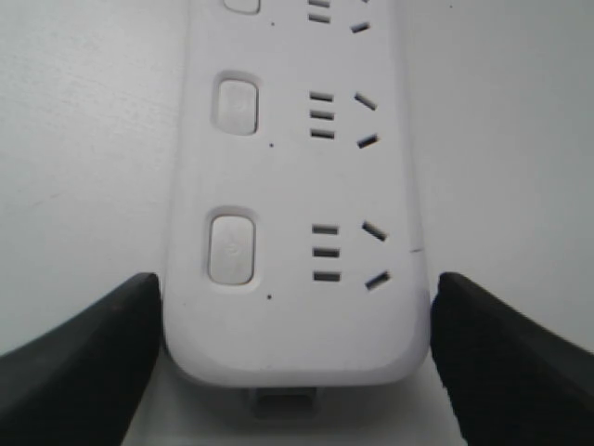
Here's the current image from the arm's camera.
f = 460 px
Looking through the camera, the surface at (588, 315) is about seventeen centimetres away.
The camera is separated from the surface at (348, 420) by fourteen centimetres.
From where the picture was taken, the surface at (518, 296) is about seventeen centimetres away.
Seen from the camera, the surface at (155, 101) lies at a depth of sixteen centimetres.
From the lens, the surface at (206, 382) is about eleven centimetres away.
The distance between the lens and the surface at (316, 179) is thirteen centimetres.
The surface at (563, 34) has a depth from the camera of twenty-three centimetres.
